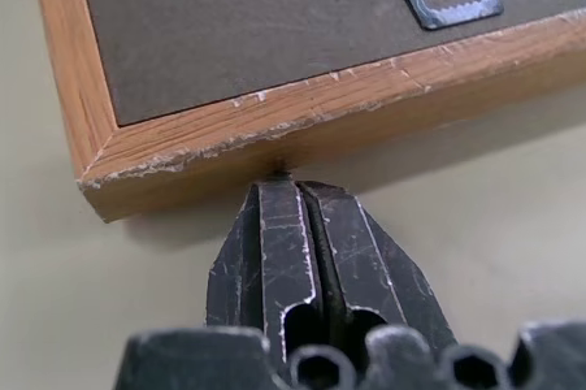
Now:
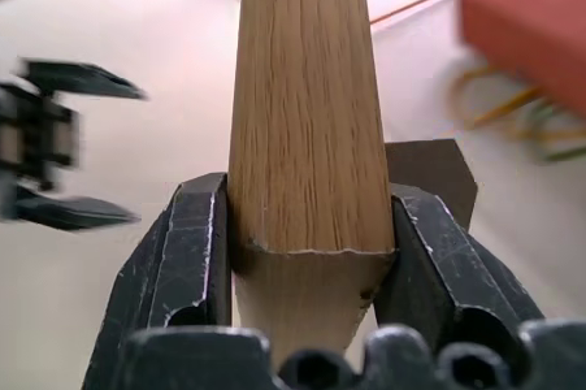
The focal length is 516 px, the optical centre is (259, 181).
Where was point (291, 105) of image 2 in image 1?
moved
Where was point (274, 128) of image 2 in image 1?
moved
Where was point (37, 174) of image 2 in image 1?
out of view
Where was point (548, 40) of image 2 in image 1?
out of view
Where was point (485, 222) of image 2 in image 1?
out of view
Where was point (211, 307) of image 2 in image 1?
on the gripper
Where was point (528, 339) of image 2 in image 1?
on the gripper
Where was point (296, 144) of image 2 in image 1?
moved
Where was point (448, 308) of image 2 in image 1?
on the gripper
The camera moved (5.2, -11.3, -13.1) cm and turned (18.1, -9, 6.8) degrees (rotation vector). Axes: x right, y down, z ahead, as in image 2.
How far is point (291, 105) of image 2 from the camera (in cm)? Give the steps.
Match in image 1: it moved, so can't triangulate
Depth by eye ~ 9.2 cm
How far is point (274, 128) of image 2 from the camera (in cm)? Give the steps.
Match in image 1: it moved, so can't triangulate
Depth by eye ~ 9.1 cm
